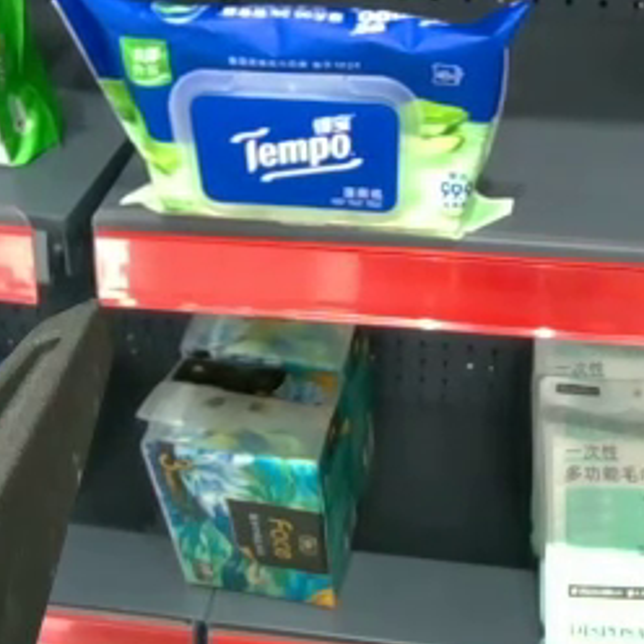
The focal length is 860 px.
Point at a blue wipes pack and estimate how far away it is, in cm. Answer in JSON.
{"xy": [307, 112], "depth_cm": 37.9}
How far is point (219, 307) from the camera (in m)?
0.435
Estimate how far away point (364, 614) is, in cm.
69.8
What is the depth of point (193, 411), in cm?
59.7
